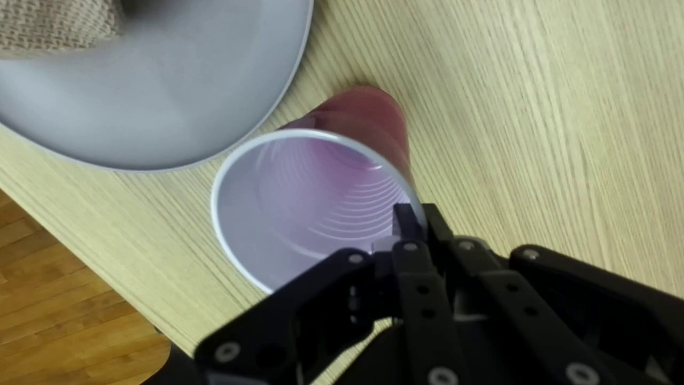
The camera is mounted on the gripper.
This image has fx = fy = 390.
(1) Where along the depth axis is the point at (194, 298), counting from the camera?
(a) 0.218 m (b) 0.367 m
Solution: (b) 0.367 m
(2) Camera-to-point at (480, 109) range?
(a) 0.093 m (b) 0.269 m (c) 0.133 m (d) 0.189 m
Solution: (b) 0.269 m
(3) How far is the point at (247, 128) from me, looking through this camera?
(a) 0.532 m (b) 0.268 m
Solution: (b) 0.268 m
